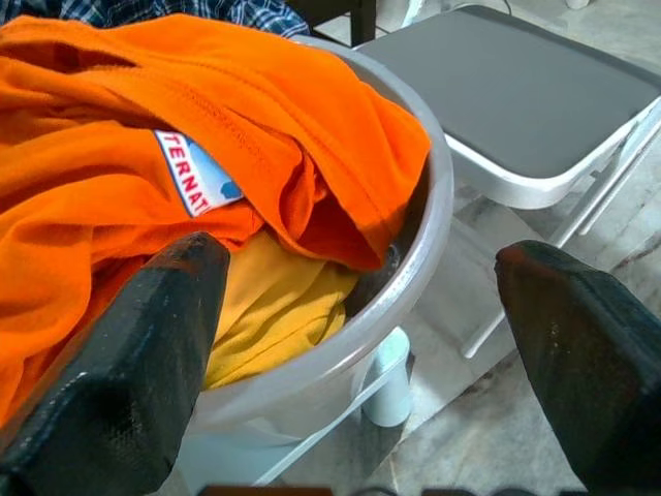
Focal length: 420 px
Estimate the real-world distance between point 243,85 and point 239,150. Use metres.
-> 0.030 metres
farther from camera: point 239,150 or point 288,448?
a. point 288,448 b. point 239,150
-> a. point 288,448
Distance of point 69,83 from camera < 0.4 metres?
a. No b. Yes
-> b. Yes
